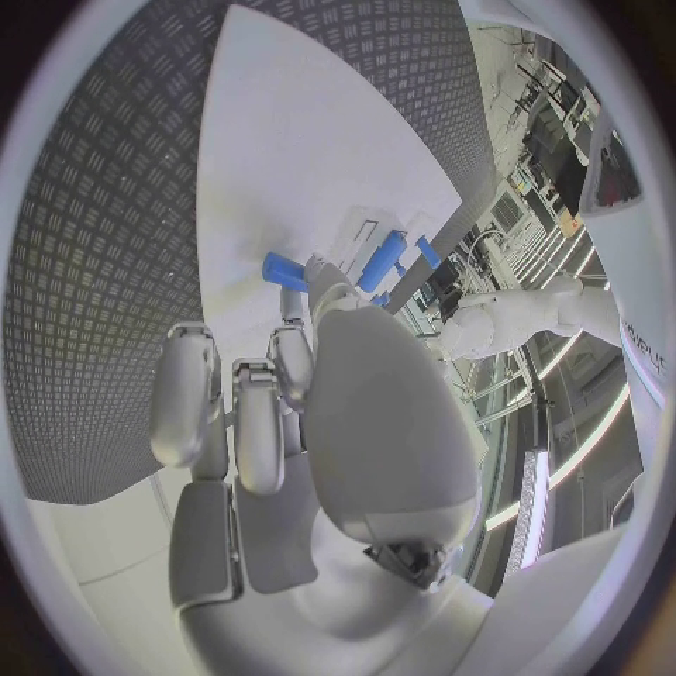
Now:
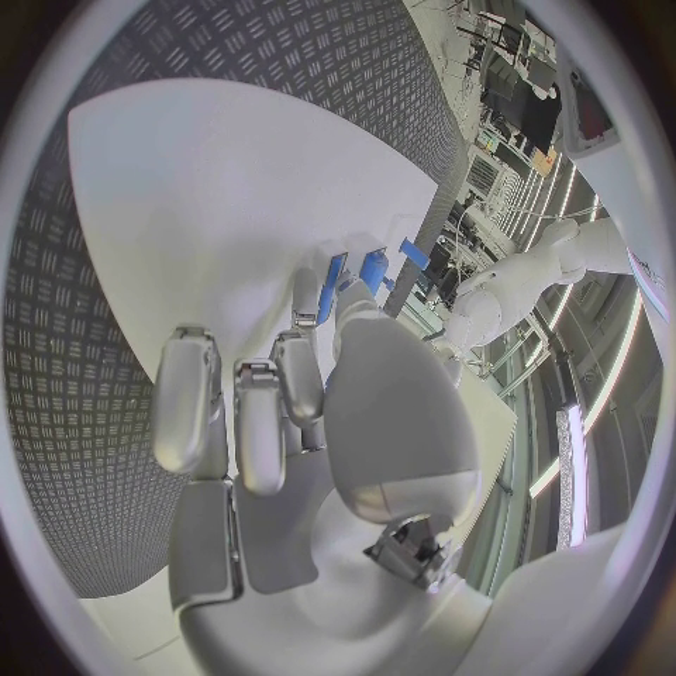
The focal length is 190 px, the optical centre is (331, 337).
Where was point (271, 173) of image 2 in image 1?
[341, 134]
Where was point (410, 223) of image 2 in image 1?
[430, 224]
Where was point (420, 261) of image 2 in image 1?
[432, 261]
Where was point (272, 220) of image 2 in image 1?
[331, 169]
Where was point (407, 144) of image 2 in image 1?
[441, 151]
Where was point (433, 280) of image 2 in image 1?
[436, 294]
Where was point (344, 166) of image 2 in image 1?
[391, 152]
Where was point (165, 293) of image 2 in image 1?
[238, 185]
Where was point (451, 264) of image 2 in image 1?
[457, 284]
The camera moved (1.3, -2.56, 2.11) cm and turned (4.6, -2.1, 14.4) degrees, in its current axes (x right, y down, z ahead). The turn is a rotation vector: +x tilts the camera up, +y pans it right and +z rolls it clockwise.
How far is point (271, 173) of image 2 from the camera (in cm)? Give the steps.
In image 1: (341, 134)
Lens distortion: too large to triangulate
Estimated depth: about 6.9 cm
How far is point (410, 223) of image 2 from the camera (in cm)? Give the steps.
In image 1: (430, 224)
Lens distortion: too large to triangulate
Estimated depth: about 24.0 cm
